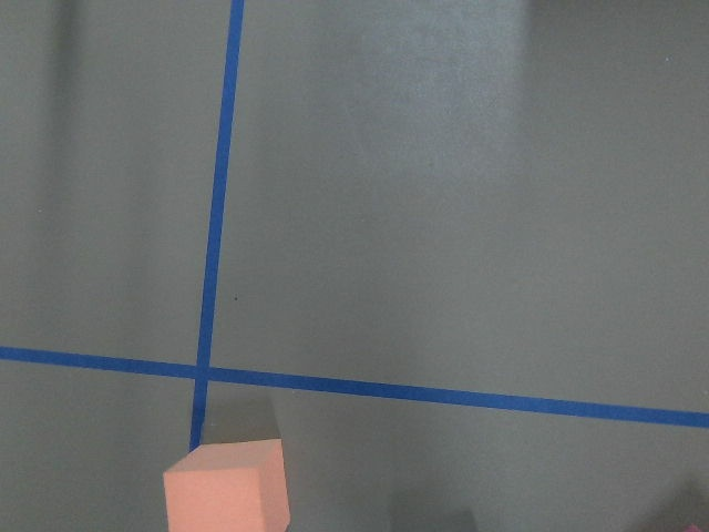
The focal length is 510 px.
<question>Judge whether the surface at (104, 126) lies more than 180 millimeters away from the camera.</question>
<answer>Yes</answer>
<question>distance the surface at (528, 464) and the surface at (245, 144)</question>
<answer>Approx. 30.7 centimeters</answer>
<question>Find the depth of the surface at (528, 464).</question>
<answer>Approx. 35.4 centimeters</answer>
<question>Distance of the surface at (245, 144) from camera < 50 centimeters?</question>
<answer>Yes</answer>
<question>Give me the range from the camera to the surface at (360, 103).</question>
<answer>Approx. 37.4 centimeters</answer>
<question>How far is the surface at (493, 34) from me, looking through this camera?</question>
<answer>Approx. 36.5 centimeters</answer>
